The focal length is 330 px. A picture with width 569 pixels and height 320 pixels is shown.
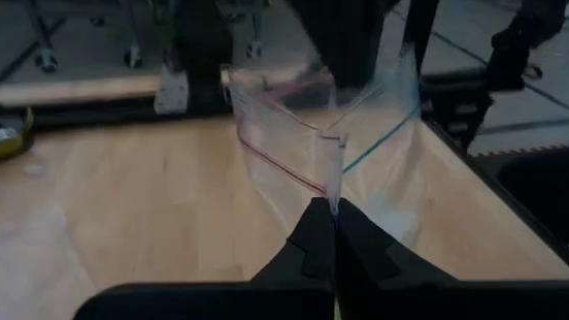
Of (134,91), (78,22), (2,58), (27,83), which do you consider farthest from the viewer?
(78,22)

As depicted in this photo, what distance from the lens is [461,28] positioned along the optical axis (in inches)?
138.95

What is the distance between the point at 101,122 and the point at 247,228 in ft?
1.066

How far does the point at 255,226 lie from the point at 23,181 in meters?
0.310

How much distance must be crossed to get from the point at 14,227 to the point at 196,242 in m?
0.202

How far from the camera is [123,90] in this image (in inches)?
24.74

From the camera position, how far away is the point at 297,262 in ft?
0.214

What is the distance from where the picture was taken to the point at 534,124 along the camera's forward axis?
201.4 centimetres

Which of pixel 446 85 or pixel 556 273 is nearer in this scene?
pixel 556 273

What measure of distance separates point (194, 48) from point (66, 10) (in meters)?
2.747

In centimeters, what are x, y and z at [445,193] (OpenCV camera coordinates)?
(21.1, 4.4, 42.4)

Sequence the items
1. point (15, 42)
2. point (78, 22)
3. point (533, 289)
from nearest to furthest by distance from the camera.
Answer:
point (533, 289) → point (15, 42) → point (78, 22)

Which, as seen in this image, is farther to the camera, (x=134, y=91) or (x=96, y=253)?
(x=134, y=91)

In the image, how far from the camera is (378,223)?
0.383 m

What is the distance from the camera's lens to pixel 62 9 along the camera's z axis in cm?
257.4

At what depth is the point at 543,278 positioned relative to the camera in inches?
12.80

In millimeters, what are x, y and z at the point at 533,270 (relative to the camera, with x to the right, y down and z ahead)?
(260, 116, 332)

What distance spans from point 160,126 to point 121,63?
2.245 m

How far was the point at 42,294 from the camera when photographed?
31.9cm

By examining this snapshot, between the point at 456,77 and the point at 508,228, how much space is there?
39.9cm

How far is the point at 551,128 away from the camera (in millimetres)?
1983

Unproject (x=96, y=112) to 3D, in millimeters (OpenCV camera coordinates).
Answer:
(-304, -78, 554)
